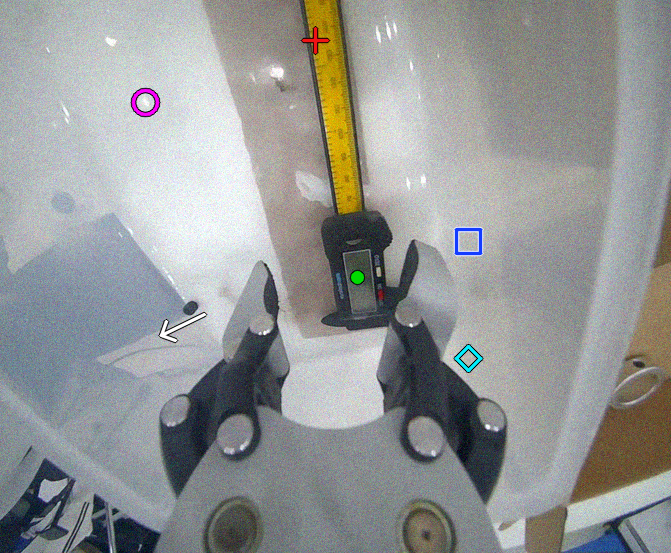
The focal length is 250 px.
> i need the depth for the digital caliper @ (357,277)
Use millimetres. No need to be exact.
126 mm.
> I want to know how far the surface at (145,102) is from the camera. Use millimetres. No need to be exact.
That's 115 mm.
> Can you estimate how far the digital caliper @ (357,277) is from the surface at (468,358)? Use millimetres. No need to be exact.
Estimated: 124 mm.
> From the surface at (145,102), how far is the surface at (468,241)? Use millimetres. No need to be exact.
About 183 mm.
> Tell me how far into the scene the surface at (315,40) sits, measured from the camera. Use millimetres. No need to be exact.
The depth is 92 mm.
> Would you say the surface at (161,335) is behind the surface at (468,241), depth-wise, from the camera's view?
Yes.
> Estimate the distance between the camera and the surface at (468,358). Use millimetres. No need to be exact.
That's 185 mm.
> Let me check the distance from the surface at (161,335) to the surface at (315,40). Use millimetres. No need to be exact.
I'd say 204 mm.
